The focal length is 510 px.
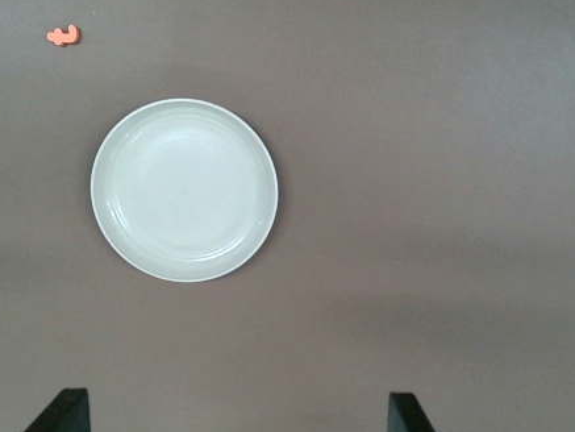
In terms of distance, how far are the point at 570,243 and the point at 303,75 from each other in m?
0.36

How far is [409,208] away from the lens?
0.58 m

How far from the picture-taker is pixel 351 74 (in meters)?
0.54

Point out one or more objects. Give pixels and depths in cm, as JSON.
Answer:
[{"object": "beige plate", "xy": [183, 190], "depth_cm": 55.8}]

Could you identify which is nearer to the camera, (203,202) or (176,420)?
(203,202)

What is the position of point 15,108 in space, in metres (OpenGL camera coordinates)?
(-0.293, 0.115, -0.538)

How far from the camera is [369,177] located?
56.9 cm

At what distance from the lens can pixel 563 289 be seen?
23.86 inches

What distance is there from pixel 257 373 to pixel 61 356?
9.27 inches

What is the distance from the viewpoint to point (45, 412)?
0.427 feet

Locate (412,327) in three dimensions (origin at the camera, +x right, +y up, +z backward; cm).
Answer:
(14.9, -13.2, -60.8)

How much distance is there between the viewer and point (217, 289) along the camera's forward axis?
1.935 ft

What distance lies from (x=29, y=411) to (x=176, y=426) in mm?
181

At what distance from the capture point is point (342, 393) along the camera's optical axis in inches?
24.52

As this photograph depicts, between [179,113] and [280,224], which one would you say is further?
[280,224]

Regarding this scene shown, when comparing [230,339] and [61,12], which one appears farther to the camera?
[230,339]

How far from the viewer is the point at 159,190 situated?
55.7 centimetres

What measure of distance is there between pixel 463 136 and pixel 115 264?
0.42m
